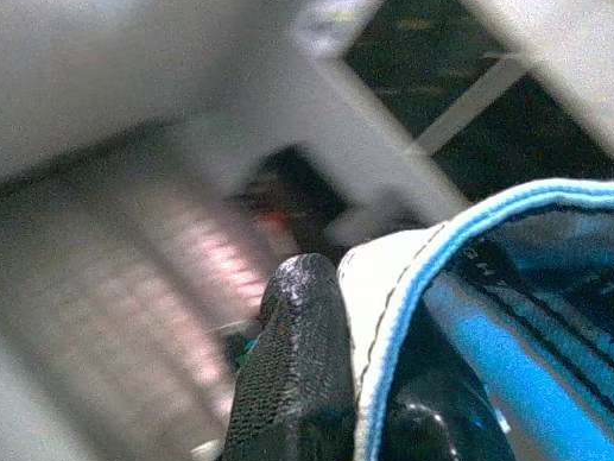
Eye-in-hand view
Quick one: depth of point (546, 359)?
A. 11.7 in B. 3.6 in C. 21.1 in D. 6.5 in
B
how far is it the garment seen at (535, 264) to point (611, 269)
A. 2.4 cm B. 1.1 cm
B
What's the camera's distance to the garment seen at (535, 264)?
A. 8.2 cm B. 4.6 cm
A
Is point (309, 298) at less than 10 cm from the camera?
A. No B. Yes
B
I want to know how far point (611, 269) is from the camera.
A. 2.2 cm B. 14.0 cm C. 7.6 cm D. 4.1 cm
C
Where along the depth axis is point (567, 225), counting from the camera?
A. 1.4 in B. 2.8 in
B
